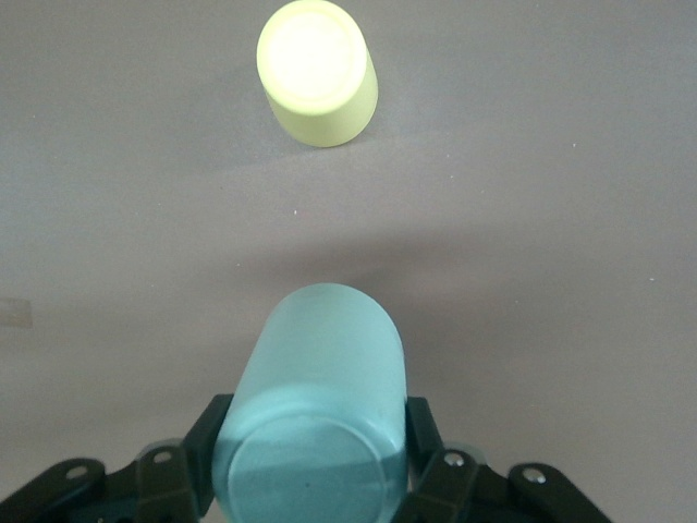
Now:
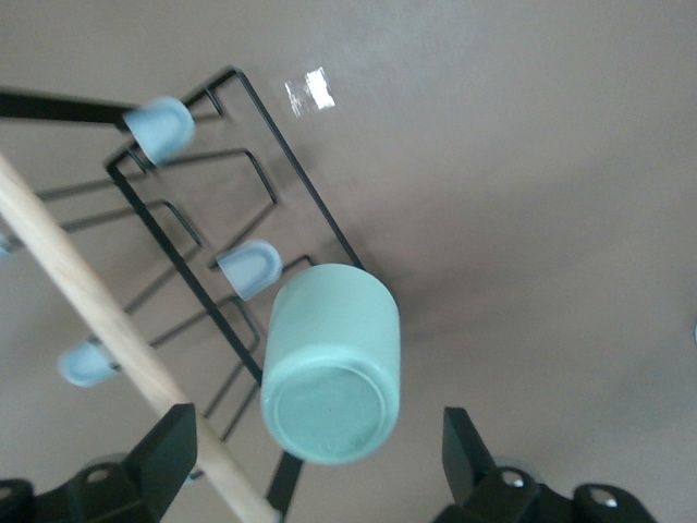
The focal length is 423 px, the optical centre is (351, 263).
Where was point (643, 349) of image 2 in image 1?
out of view
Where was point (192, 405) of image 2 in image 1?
on the gripper
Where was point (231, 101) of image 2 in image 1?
out of view
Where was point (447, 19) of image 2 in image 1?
[142, 308]
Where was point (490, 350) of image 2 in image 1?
out of view
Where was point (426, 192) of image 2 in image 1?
[91, 427]
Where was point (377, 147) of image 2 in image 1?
[59, 378]
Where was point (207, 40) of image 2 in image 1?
out of view
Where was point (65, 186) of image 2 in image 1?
out of view
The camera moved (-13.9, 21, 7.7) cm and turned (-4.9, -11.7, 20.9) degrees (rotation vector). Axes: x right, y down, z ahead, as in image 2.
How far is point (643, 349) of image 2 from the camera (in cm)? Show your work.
Match in image 1: out of view, so can't triangulate
Depth by eye: about 32.2 cm
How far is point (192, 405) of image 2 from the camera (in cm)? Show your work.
Match in image 1: it moves with the camera, so can't triangulate
Depth by eye: about 14.7 cm
